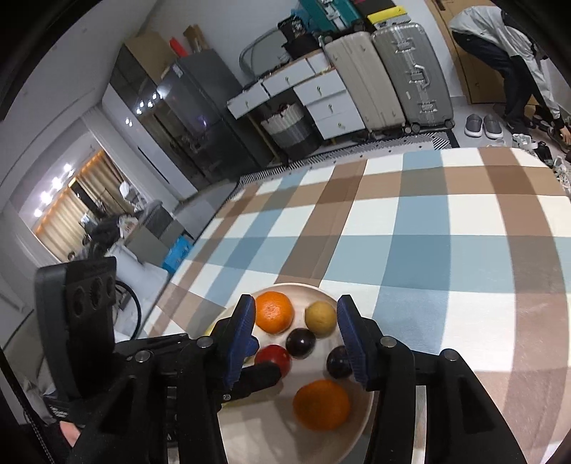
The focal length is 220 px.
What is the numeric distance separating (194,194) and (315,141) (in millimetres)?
2598

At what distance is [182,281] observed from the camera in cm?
45.1

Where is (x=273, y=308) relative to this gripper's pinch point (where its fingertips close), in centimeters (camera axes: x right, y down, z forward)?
(-2.3, 2.6, 8.7)

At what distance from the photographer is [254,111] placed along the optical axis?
210.0 cm

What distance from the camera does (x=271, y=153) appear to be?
102.64 inches

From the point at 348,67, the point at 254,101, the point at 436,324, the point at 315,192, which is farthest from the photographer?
the point at 254,101

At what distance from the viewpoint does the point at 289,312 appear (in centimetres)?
22.1

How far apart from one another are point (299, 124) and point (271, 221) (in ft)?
6.33

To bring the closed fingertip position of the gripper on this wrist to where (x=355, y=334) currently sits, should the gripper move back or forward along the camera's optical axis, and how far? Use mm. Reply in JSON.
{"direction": "back", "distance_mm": 42}

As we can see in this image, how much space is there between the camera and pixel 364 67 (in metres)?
1.18

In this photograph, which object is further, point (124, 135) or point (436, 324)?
point (124, 135)

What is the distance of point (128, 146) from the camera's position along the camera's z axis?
291.0 centimetres

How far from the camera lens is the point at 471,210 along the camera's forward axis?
0.20 m

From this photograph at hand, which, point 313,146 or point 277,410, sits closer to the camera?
point 277,410

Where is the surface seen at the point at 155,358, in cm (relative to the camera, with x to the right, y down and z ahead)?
(-5.7, 4.5, 6.7)

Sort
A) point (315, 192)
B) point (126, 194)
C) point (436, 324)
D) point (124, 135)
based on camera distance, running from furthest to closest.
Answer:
point (126, 194) > point (124, 135) > point (315, 192) > point (436, 324)

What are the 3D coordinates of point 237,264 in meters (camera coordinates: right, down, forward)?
(-0.104, 0.032, 0.382)

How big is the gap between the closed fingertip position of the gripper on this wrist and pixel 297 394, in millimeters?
82

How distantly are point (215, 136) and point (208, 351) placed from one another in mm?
2938

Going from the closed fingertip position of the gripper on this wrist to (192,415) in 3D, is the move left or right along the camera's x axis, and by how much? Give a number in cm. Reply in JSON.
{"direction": "left", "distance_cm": 3.0}

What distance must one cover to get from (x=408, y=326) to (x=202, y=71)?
2.95m

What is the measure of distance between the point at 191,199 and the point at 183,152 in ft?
3.23

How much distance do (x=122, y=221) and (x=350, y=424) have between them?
1950mm

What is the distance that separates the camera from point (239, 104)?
192.8 centimetres

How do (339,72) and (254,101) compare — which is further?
(254,101)

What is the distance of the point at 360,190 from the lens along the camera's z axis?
0.34 m

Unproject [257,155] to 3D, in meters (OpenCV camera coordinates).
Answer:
(-0.470, -1.121, 2.492)
